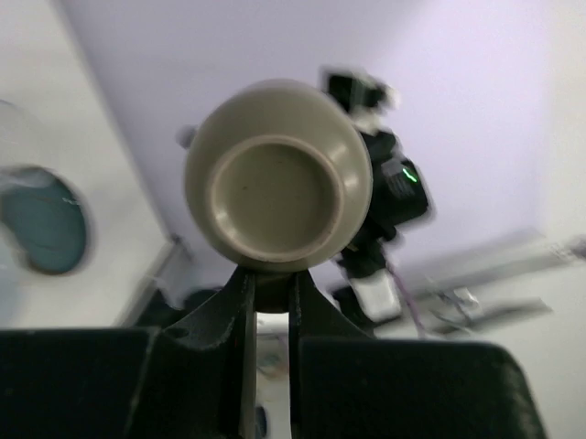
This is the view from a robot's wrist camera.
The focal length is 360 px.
<question>Along the viewing direction, how far away is the point at (504, 179)?
1) 312.9 cm 2) 160.1 cm 3) 41.9 cm 4) 82.0 cm</question>
<answer>4) 82.0 cm</answer>
<question>What is the distance between the camera and the point at (92, 80)?
1) 62.8 cm 2) 105.2 cm</question>
<answer>1) 62.8 cm</answer>
<question>The point at (317, 304) is how far from the camera?
1) 6.3 cm 2) 9.5 cm</question>
<answer>2) 9.5 cm</answer>
<question>Give the depth of the point at (329, 325) relative to the camera.
1) 3.7 cm 2) 1.7 cm 3) 8.1 cm</question>
<answer>3) 8.1 cm</answer>
